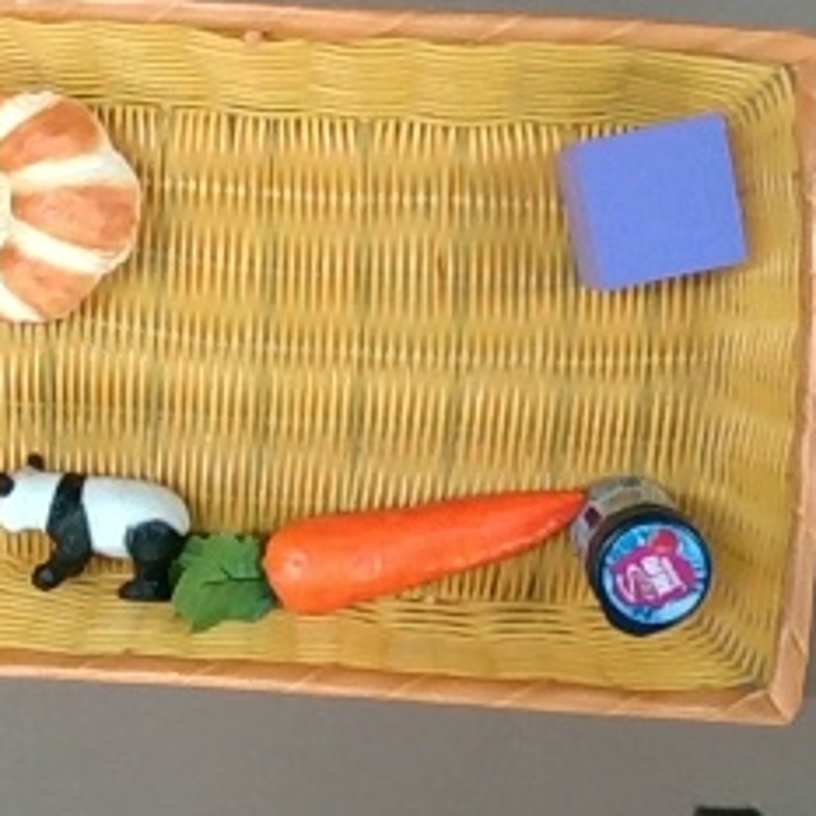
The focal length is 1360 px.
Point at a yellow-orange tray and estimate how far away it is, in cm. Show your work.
Location: (334, 344)
Edges: (318, 690), (351, 11)
Span in pixels = sqrt((351 - 318)**2 + (690 - 11)**2) = 680 px
Real span ~ 28.0 cm
Depth = focal length * real span / span in pixels = 1360 * 28.0 / 680 = 56.0 cm
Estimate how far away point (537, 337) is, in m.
0.613
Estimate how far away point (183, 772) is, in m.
0.638
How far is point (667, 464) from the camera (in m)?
0.615
